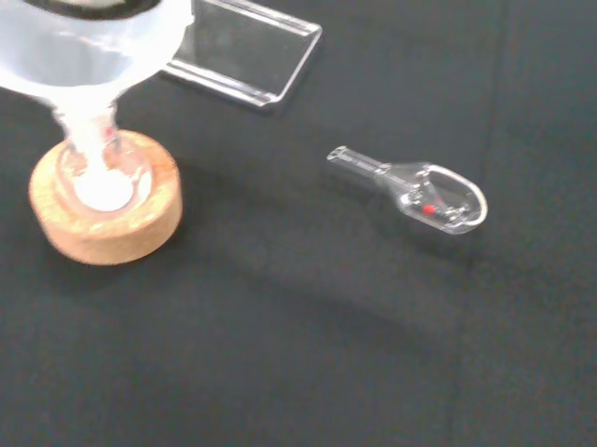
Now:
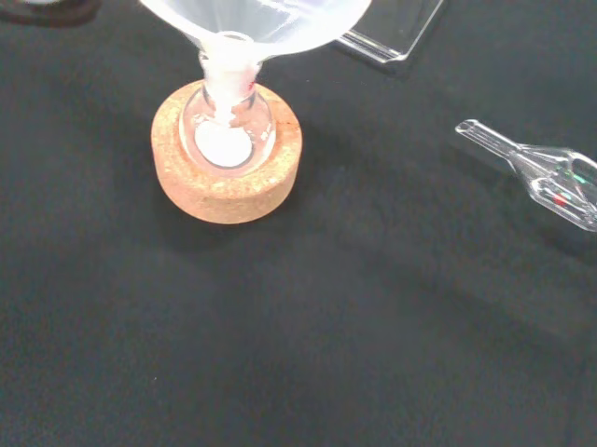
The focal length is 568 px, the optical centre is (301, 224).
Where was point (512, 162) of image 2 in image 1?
[379, 181]
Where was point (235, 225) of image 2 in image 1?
[123, 264]
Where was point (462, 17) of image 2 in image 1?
[331, 60]
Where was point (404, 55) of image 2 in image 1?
[278, 97]
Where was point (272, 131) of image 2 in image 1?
[146, 173]
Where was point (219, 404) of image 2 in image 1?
[110, 436]
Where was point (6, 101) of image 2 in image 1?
out of view
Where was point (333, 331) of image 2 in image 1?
[222, 352]
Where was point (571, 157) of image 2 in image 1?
[427, 170]
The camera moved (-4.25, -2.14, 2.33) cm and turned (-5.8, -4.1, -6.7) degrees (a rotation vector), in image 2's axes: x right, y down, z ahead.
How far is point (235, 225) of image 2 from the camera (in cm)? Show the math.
Same point in image 1: (123, 264)
Lens distortion: small
Corrected for the turn = (123, 264) rotated by (5.8, 4.1, 6.7) degrees = (167, 188)
Parallax in x = 167 - 235 = -68 px
Pixels from centre = 167 - 301 = -134 px
Depth = (focal length * move right - pixels from centre * move ahead) / parallax = (568 * (-4.25) - (-134) * 2.33) / (-68) = (-2414 - (-312.22)) / (-68) = -2101.78 / (-68) = 30.9 cm
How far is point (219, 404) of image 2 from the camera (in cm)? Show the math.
Same point in image 1: (110, 436)
Lens distortion: small
Corrected for the turn = (110, 436) rotated by (5.8, 4.1, 6.7) degrees = (140, 349)
Parallax in x = 140 - 219 = -79 px
Pixels from centre = 140 - 301 = -161 px
Depth = (focal length * move right - pixels from centre * move ahead) / parallax = (568 * (-4.25) - (-161) * 2.33) / (-79) = (-2414 - (-375.13)) / (-79) = -2038.87 / (-79) = 25.8 cm
